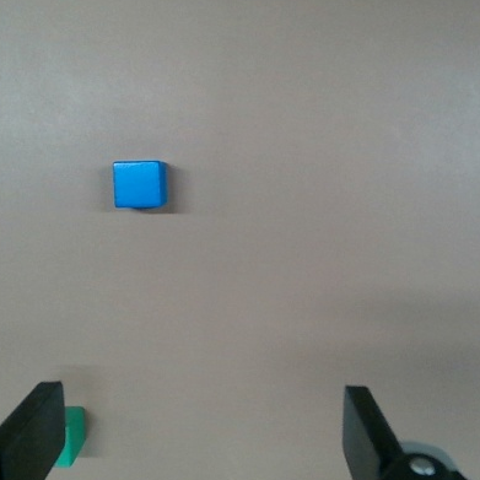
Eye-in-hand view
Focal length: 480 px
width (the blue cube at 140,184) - 2.4 inches
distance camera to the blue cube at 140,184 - 20.2 inches
